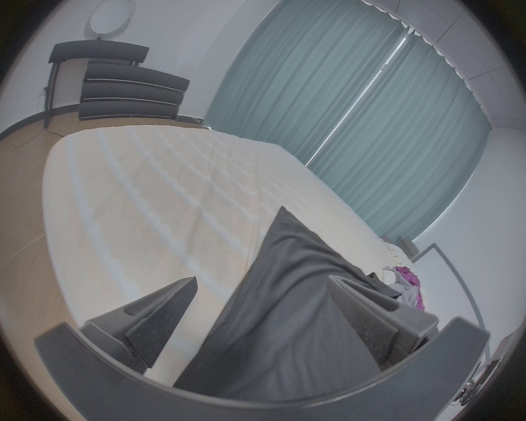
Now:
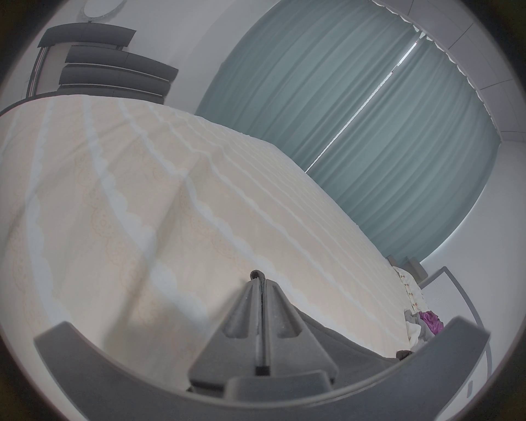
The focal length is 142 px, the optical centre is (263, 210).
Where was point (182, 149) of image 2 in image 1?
[244, 164]
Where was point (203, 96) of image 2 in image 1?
[212, 102]
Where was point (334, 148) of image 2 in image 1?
[329, 144]
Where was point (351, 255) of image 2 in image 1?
[334, 218]
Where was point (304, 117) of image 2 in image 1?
[303, 119]
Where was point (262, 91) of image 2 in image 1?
[266, 98]
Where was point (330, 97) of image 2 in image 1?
[324, 100]
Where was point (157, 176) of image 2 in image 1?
[245, 177]
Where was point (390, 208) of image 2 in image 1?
[382, 193]
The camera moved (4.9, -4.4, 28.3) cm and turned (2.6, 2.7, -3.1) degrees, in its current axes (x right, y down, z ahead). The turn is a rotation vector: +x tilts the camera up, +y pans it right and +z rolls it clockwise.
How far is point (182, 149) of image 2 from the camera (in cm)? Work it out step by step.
Match in image 1: (244, 164)
Lens distortion: too large to triangulate
Depth by eye ≈ 19.9 cm
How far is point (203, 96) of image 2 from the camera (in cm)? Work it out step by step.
Match in image 1: (212, 102)
Lens distortion: too large to triangulate
Depth by eye ≈ 151.6 cm
